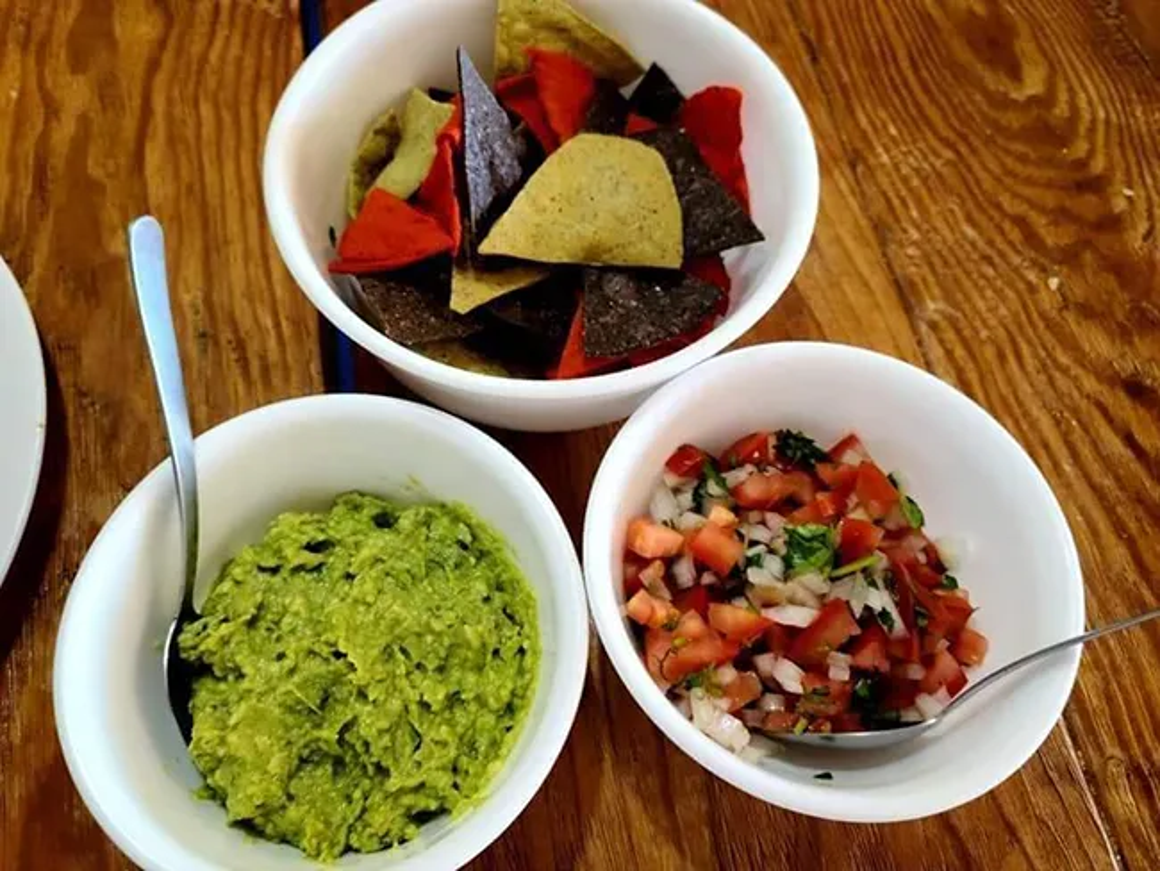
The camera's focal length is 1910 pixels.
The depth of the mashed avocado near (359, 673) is 0.486 metres.
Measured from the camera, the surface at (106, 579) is 0.486 metres away.
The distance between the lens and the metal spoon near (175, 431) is 0.493 metres.
